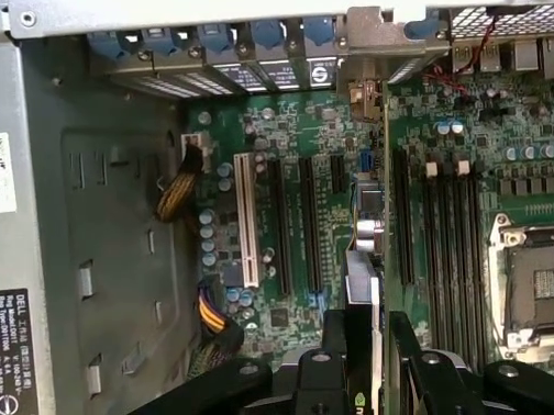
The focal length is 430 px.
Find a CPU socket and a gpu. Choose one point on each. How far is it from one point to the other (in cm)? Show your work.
CPU socket: pixel (541, 282), depth ≈ 29.4 cm
Gpu: pixel (361, 289), depth ≈ 12.8 cm
Gap in the image plane ≈ 14.3 cm
Depth gap = 29.4 - 12.8 = 16.6 cm
Total distance = sqrt(gap in the image plane^2 + depth gap^2) = sqrt(14.3^2 + 16.6^2) = 21.9 cm
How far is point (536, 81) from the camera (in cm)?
29.0
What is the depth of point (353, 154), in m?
0.290
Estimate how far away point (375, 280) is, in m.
0.129
